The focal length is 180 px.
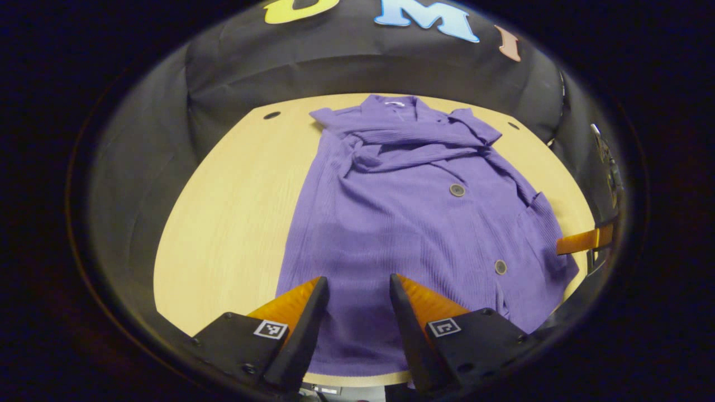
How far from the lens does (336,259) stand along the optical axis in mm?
163

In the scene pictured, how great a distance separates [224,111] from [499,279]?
109.1 centimetres

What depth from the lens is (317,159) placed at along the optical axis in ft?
0.827

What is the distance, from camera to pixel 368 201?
0.675 feet

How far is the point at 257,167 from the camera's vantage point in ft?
0.934

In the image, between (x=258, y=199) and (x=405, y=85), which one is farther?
(x=405, y=85)

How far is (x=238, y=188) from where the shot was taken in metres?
0.253

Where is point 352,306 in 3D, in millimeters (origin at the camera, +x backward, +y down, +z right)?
(-133, 102, -5)

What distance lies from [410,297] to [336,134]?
27.2 centimetres

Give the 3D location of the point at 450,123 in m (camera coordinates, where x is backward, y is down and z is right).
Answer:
(-0.311, -0.200, 0.201)

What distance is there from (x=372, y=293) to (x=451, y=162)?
249 millimetres

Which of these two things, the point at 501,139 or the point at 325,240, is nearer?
the point at 325,240

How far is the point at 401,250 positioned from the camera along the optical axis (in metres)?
0.164

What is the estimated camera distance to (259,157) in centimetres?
30.5

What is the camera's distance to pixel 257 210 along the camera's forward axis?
0.222m

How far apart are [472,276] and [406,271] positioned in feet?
0.243

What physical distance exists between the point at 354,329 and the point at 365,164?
0.224 metres

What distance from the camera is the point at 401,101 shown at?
43.4 centimetres

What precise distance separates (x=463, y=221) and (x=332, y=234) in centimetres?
15.3

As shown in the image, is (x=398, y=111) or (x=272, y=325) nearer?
(x=272, y=325)

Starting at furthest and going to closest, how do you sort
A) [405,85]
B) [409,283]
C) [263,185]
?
[405,85] → [263,185] → [409,283]

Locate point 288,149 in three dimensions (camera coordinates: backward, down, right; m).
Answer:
(-0.312, -0.121, -0.133)

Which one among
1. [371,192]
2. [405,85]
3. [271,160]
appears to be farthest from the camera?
[405,85]
